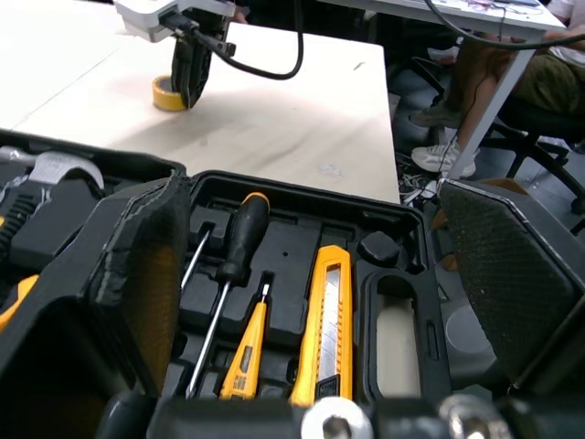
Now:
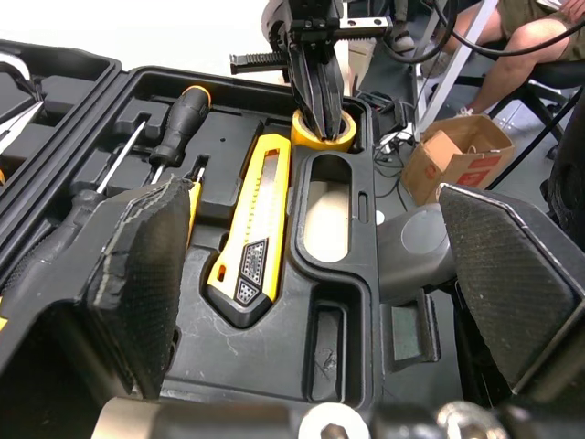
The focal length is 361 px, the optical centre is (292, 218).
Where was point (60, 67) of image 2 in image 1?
[129, 169]
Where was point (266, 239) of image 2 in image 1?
[337, 375]
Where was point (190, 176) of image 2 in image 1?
[256, 296]
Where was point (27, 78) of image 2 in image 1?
[102, 186]
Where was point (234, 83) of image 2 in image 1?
[292, 189]
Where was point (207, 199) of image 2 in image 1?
[275, 325]
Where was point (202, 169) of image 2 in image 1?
[266, 286]
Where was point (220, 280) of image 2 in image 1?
hidden
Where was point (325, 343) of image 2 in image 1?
out of view
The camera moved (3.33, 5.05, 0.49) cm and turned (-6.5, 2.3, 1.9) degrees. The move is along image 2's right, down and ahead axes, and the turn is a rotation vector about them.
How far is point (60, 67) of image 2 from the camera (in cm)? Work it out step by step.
Same point in image 1: (129, 169)
Lens distortion: small
With the camera's turn undone = (129, 169) rotated by (6.5, -2.3, -1.9) degrees = (105, 131)
Parallax in y = 131 - 67 = 64 px
Pixels from centre = 131 - 218 = -87 px
Depth = (focal length × move down - pixels from centre × move ahead) / parallax = (361 × 5.05 - (-87) × 0.49) / 64 = (1823.05 - (-42.63)) / 64 = 1865.68 / 64 = 29.2 cm
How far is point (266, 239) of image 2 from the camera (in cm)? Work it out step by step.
Same point in image 1: (337, 375)
Lens distortion: small
With the camera's turn undone = (337, 375) rotated by (6.5, -2.3, -1.9) degrees = (325, 327)
Parallax in y = 327 - 239 = 88 px
Pixels from centre = 327 - 218 = 109 px
Depth = (focal length × move down - pixels from centre × move ahead) / parallax = (361 × 5.05 - 109 × 0.49) / 88 = (1823.05 - 53.41) / 88 = 1769.64 / 88 = 20.1 cm
